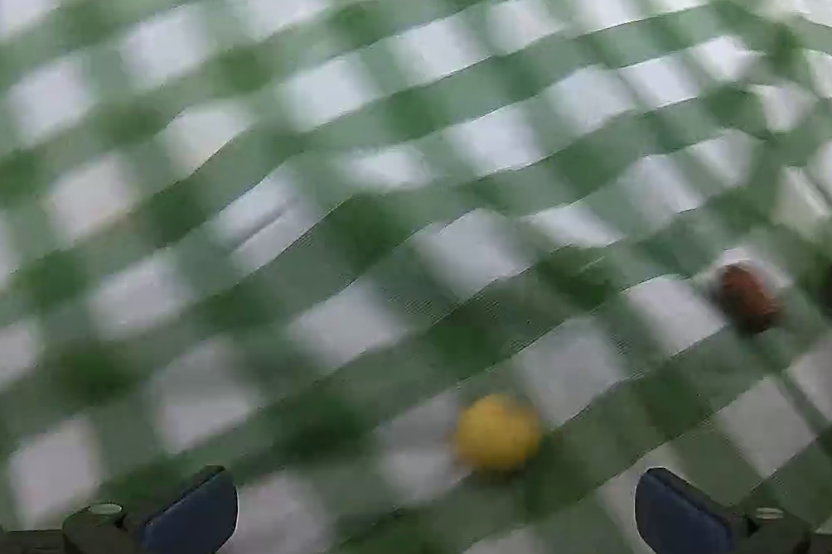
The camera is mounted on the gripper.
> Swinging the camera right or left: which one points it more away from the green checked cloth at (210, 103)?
right
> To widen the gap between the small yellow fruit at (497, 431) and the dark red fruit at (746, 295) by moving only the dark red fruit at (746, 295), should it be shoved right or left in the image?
right
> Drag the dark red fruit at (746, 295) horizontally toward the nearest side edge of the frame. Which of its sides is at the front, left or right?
right
